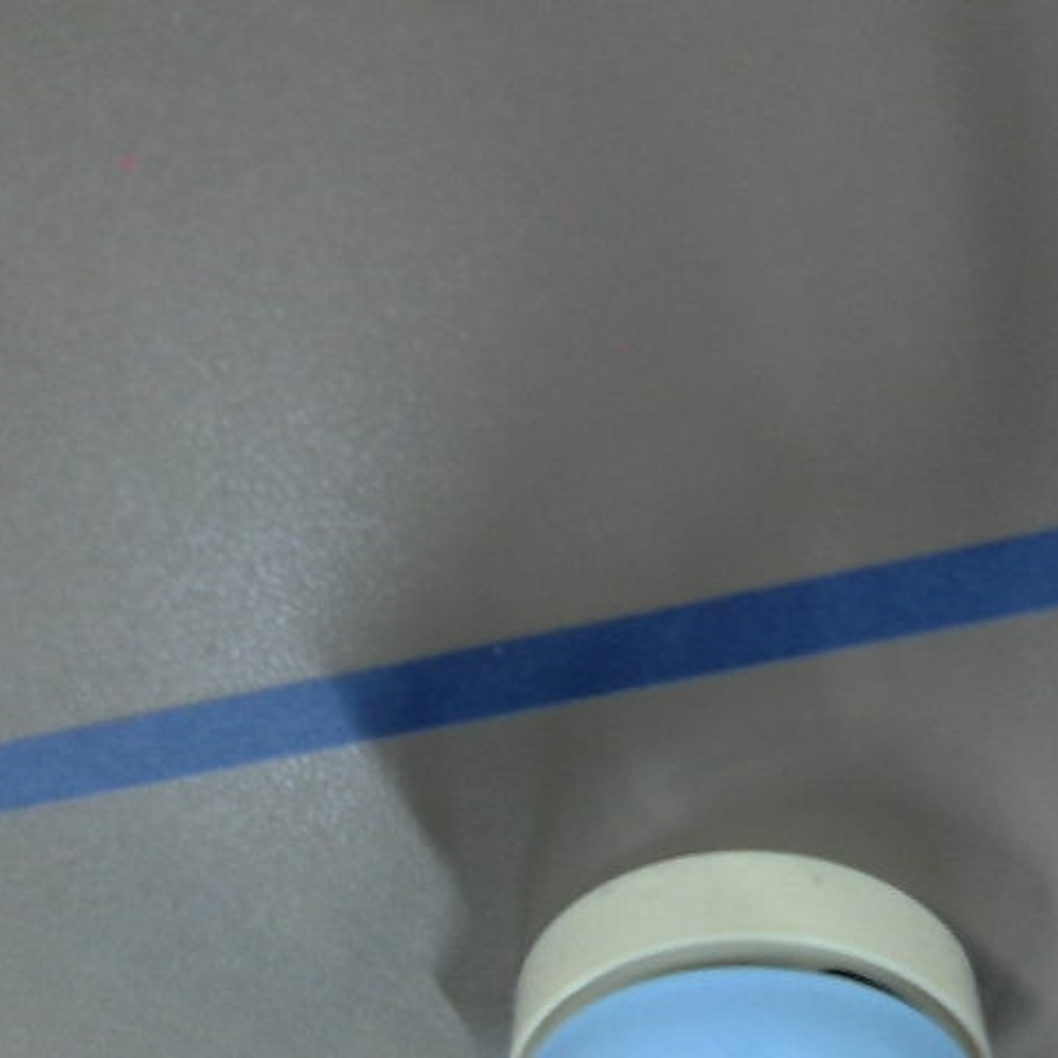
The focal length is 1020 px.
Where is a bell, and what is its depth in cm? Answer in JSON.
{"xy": [750, 959], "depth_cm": 12.1}
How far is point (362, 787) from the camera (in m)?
0.131
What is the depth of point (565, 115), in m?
0.092
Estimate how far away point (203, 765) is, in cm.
13.0
